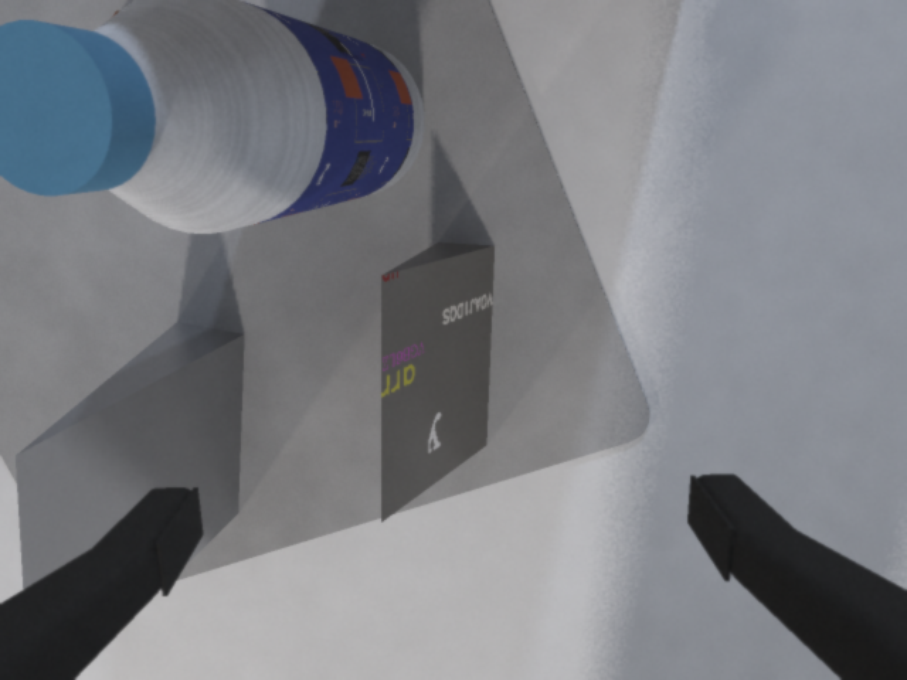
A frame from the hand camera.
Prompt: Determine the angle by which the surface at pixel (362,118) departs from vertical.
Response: 0°

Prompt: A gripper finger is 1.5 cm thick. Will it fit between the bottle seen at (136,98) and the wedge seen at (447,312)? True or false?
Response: True

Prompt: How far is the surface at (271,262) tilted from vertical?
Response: 90°

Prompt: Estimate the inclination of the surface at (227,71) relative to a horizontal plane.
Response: 65°

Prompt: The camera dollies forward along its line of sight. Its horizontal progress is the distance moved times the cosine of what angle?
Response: 70°

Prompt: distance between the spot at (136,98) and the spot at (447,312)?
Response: 14.2 cm

